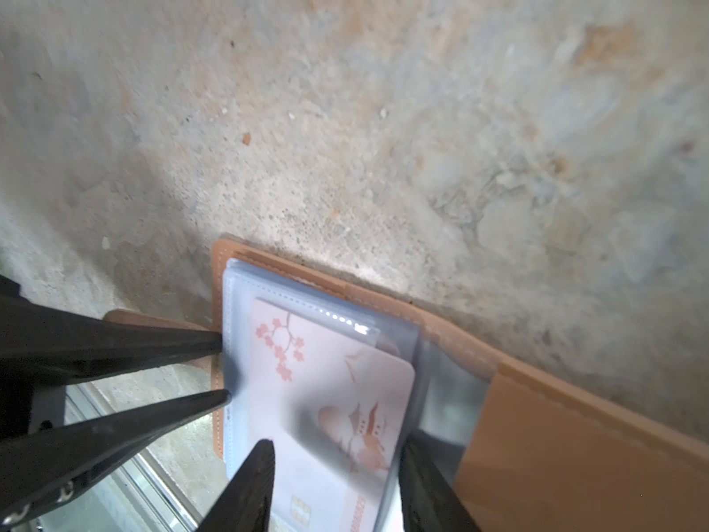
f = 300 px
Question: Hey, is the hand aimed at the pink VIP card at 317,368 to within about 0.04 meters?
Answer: Yes

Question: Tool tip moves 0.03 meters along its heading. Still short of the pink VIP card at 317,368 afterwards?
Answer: No

